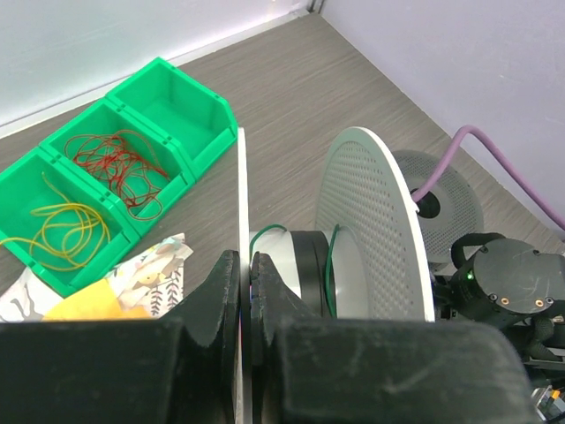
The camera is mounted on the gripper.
Relative to pixel (213, 283), how far back does the green bin seen at (207, 132) sit? Answer in metres. Round it. Tell me briefly.
Answer:
Roughly 0.55 m.
In three-dimensional space, how far apart are the green bin seen at (207, 132) and pixel (375, 217)? Answer in metres. Round it. Tell me briefly.
Answer:
That's roughly 0.53 m.
Answer this for the image: pixel (129, 63) closer to the camera than pixel (375, 217)?
Answer:
nope
Tell me the distance between pixel (223, 182) and pixel (513, 83). Answer in metres. Round it. Tell me briefly.
Answer:
approx 0.53 m
Which of the two, pixel (513, 83) or pixel (87, 273), is further from the camera? Tell me briefly.
Answer:
Pixel (513, 83) is deeper.
Judging by depth only, is pixel (223, 182) nearer to the viewer than pixel (470, 113)?
Answer:
yep
How much is the distance from pixel (129, 63) to pixel (87, 273)? Answer in metres. Round it. Tell me briefly.
Answer:
About 0.41 m, straight-line.
